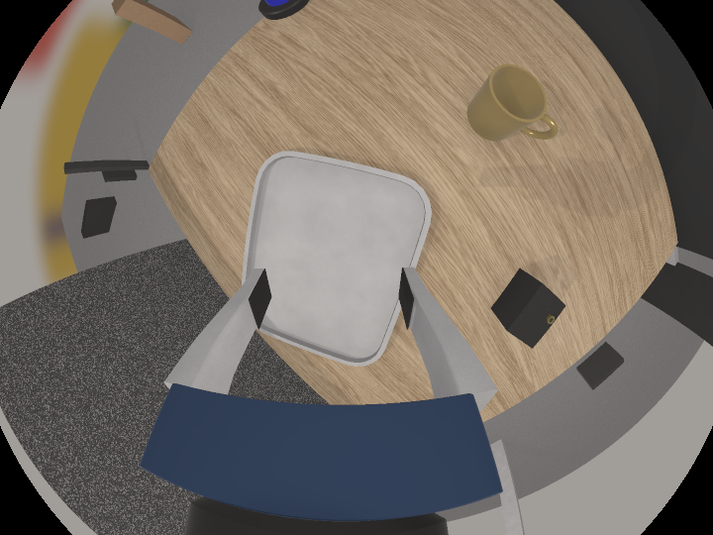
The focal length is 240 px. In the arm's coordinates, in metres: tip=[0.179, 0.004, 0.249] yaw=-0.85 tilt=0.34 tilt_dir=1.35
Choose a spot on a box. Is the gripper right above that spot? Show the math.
Box: at (527, 308)
Where the gripper would land: (371, 235)
Offset right in the picture ≈ 0.193 m
Offset up in the picture ≈ -0.065 m
Picture right, in the arm's axes = (cos(yaw), sin(yaw)) = (cos(-0.85), sin(-0.85)) = (0.660, -0.751)
Picture up, in the arm's axes = (-sin(yaw), cos(yaw)) = (0.751, 0.660)
Move = offset right × picture right + offset up × picture up = 0.193 × (0.660, -0.751) + (-0.065) × (0.751, 0.660) = (0.079, -0.188) m
New position = tip + move = (0.179, 0.004) + (0.079, -0.188) = (0.258, -0.184) m
Distance to move = √(0.079² + (-0.188)²) = 0.204 m
Lined up (within 0.02 m)? 0.204 ≥ 0.02, so no
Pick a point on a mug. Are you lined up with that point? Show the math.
Mug: at (515, 99)
Where the gripper would land: (371, 235)
Offset right in the picture ≈ 0.179 m
Offset up in the picture ≈ 0.184 m
Picture right, in the arm's axes = (cos(yaw), sin(yaw)) = (cos(-0.85), sin(-0.85)) = (0.660, -0.751)
Picture up, in the arm's axes = (-sin(yaw), cos(yaw)) = (0.751, 0.660)
Move = offset right × picture right + offset up × picture up = 0.179 × (0.660, -0.751) + 0.184 × (0.751, 0.660) = (0.256, -0.013) m
New position = tip + move = (0.179, 0.004) + (0.256, -0.013) = (0.435, -0.009) m
Distance to move = √(0.256² + (-0.013)²) = 0.256 m
Lined up (within 0.02 m)? 0.256 ≥ 0.02, so no
